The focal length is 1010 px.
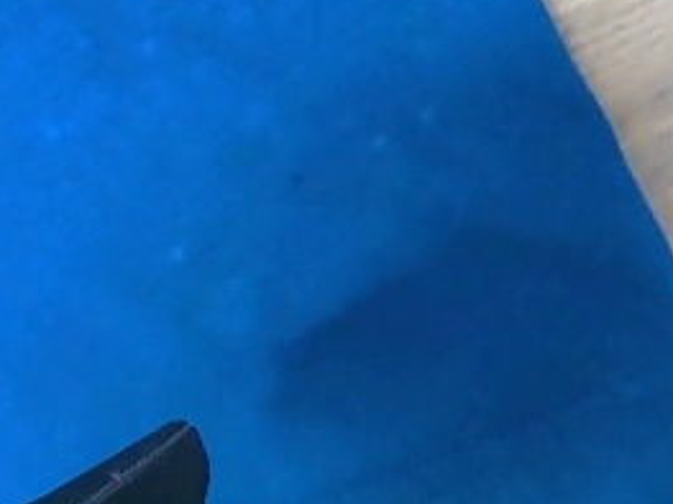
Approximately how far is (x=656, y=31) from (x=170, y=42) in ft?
0.23

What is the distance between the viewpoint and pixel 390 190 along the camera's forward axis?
0.15 meters

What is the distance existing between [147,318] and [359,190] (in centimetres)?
4.4

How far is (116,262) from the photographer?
0.17 metres

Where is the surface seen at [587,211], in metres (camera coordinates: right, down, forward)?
(0.038, -0.006, 0.148)

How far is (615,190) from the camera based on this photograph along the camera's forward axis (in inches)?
5.75

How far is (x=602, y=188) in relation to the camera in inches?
5.76

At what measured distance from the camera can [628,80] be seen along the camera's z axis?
141 millimetres

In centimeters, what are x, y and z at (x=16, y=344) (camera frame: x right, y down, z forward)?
(-5.4, 1.6, 18.2)

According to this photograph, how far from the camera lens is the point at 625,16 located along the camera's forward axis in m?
0.14

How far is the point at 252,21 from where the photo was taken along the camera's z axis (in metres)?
0.15

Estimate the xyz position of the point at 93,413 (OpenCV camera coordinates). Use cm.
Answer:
(-4.2, 2.8, 18.3)

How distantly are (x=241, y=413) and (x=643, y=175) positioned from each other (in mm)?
79

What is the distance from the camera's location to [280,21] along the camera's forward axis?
0.15m

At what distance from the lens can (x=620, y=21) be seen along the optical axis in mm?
139

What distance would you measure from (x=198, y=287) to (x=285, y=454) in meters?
0.03

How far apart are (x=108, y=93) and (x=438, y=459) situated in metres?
0.08

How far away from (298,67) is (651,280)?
2.43 inches
